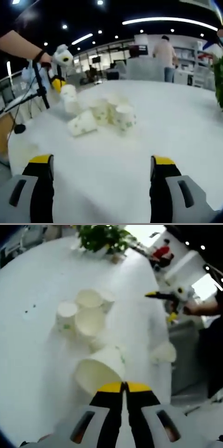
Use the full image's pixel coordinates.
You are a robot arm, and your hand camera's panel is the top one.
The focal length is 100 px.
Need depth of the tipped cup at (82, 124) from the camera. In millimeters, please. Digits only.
300
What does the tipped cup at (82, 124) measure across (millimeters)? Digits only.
87
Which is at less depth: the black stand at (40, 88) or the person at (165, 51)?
black stand
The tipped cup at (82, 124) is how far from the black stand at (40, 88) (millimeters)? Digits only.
607
